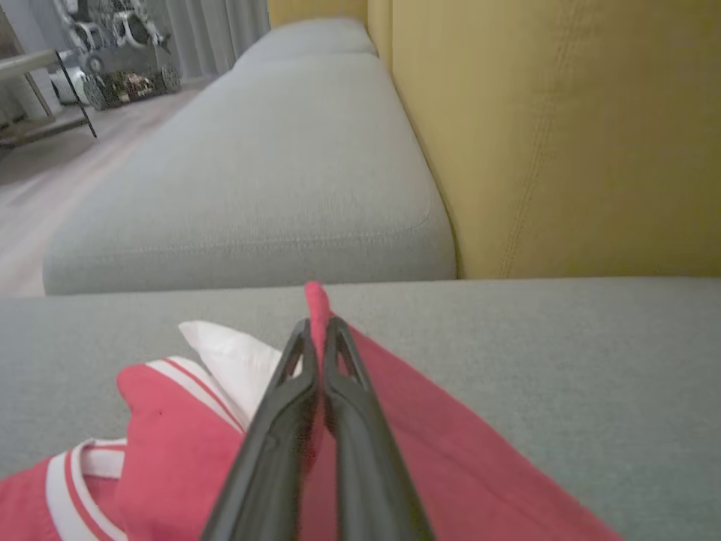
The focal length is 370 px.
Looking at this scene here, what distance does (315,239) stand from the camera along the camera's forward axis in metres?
0.433

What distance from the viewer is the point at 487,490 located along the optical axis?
0.489ft

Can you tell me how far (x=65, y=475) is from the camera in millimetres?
150

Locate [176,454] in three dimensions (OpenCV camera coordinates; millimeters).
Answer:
(-72, 73, 133)

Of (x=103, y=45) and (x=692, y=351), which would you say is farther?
(x=103, y=45)

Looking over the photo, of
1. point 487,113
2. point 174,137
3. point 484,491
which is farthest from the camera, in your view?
point 174,137

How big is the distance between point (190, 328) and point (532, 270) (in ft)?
1.129

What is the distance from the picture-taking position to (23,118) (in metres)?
2.507

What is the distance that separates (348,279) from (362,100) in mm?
494

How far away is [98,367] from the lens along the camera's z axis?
8.96 inches

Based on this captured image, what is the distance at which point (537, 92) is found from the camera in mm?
323

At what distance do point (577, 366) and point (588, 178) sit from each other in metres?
0.187

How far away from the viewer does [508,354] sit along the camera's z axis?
23.5 cm

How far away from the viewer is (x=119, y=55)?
2.572 meters

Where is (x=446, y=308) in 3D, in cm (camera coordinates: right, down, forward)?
(6.2, 2.8, 27.7)

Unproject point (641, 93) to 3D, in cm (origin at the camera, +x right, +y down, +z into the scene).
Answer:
(20.4, -12.9, 29.7)

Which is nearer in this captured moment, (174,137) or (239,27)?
(174,137)

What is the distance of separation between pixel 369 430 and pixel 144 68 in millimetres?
3417

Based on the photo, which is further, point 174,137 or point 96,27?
point 96,27

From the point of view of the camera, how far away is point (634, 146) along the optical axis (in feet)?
1.047

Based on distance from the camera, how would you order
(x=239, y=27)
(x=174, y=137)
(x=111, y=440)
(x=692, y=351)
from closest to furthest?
1. (x=111, y=440)
2. (x=692, y=351)
3. (x=174, y=137)
4. (x=239, y=27)

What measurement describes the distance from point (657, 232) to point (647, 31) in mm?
173

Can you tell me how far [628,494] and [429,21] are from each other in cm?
70.5
